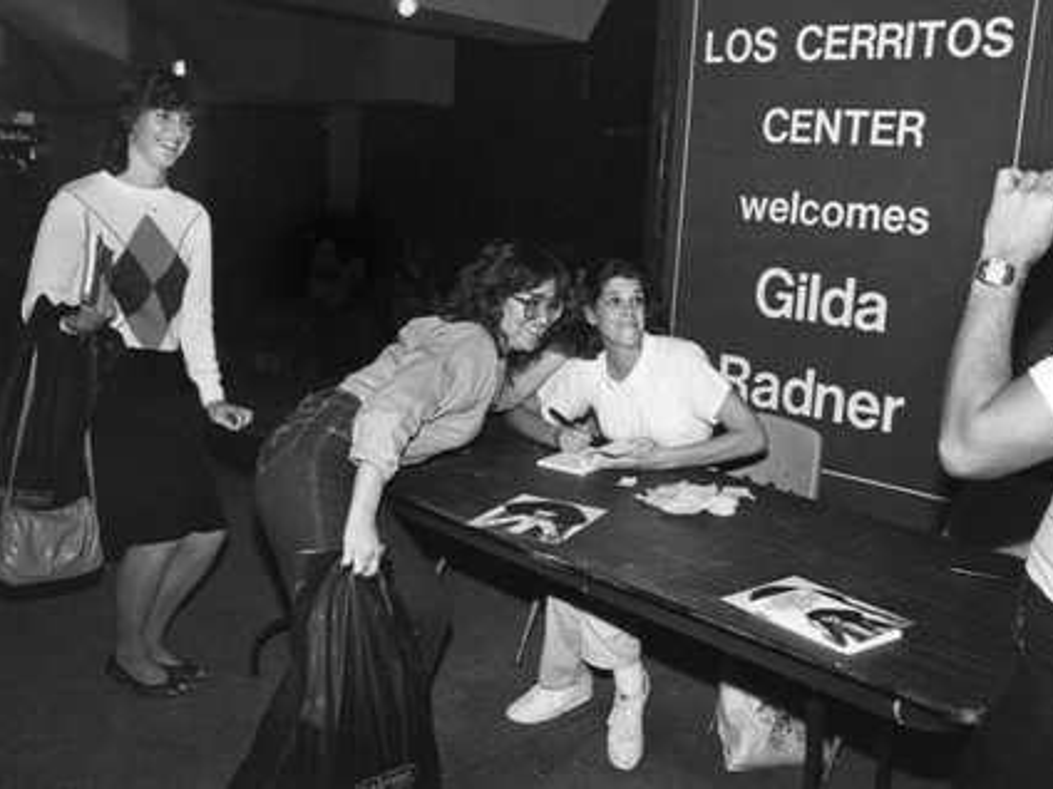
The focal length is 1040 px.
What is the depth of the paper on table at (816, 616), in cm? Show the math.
Edge pixels: (721, 598), (910, 625)
Real size ≈ 39.2 cm
Size in pixels = √((910 - 721)² + (625 - 598)²) = 191 px
Distance from the camera = focal length · real size / size in pixels = 1040 · 39.2 / 191 = 213.4 cm
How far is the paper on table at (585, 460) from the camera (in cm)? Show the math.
Edge pixels: (536, 464), (623, 451)
Real size ≈ 27.4 cm
Size in pixels = √((623 - 536)² + (464 - 451)²) = 88 px
Distance from the camera = focal length · real size / size in pixels = 1040 · 27.4 / 88 = 323.8 cm
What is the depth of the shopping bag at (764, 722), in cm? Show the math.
Edge pixels: (715, 726), (805, 726)
Real size ≈ 26.5 cm
Size in pixels = 805 - 715 = 90 px
Distance from the camera = focal length · real size / size in pixels = 1040 · 26.5 / 90 = 306.2 cm
